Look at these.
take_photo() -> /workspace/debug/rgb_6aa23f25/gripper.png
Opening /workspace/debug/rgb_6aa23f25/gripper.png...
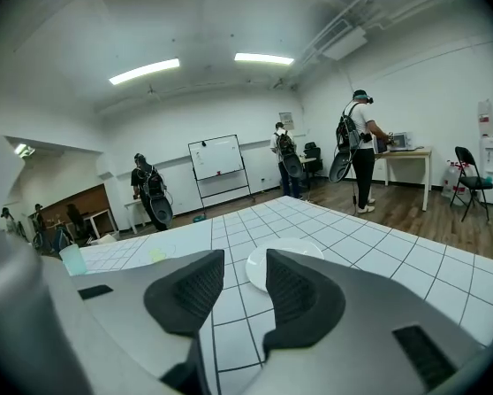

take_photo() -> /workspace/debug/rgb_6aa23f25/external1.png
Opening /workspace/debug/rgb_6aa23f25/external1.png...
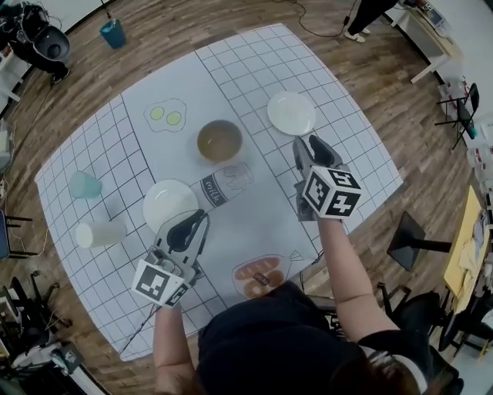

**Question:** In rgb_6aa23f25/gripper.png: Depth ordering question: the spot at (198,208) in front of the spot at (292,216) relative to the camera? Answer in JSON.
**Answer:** {"value": false}

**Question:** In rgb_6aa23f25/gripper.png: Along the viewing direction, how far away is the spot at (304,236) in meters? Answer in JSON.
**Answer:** {"value_m": 0.33}

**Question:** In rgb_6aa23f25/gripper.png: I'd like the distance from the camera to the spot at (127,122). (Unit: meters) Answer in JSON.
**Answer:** {"value_m": 2.40}

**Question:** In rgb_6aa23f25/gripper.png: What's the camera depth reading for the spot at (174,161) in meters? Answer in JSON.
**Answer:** {"value_m": 3.01}

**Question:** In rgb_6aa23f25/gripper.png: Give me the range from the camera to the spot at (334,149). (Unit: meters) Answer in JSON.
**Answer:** {"value_m": 3.08}

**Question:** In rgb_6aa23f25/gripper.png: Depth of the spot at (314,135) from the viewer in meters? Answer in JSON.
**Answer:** {"value_m": 3.53}

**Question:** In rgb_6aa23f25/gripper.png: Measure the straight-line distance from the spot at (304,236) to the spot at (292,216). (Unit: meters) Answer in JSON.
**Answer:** {"value_m": 0.13}

